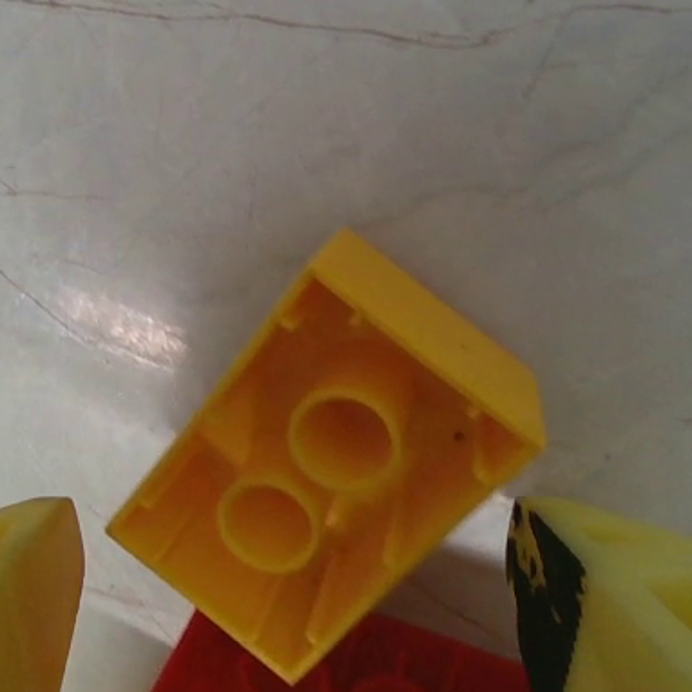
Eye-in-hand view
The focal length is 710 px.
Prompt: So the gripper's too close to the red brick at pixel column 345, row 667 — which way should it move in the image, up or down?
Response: up

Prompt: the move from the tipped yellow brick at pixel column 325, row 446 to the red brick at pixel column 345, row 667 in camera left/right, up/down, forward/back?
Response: right 0.4 cm, down 3.8 cm, forward 2.0 cm

